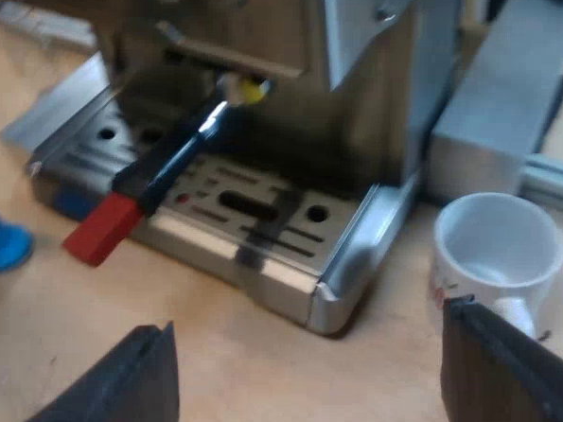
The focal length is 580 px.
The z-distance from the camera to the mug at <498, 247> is 443 mm.
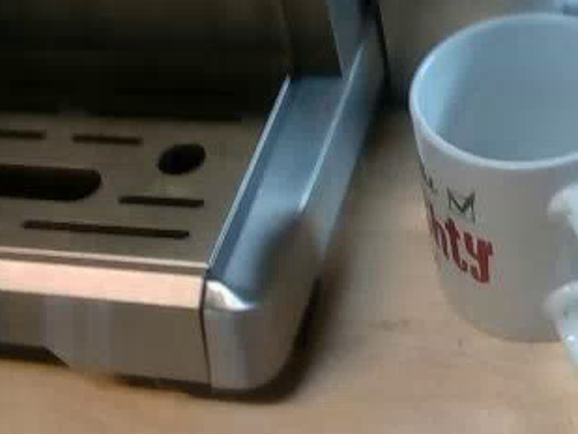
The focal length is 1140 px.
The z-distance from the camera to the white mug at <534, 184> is 364 mm.
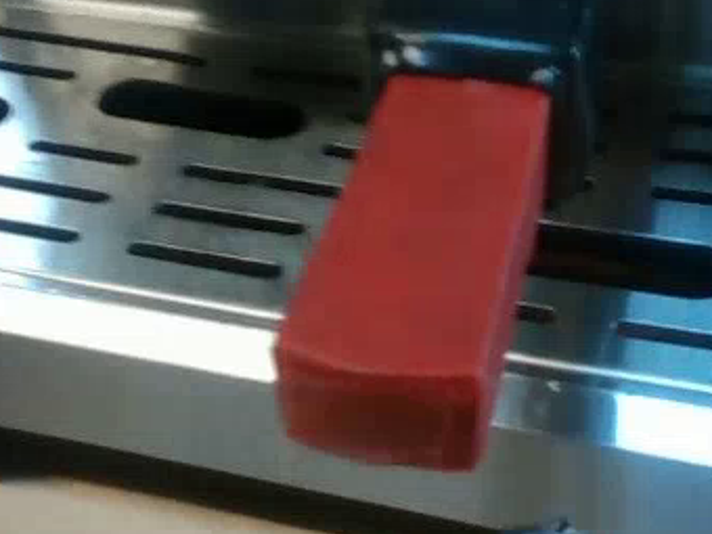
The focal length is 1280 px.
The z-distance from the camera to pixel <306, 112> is 331 mm.
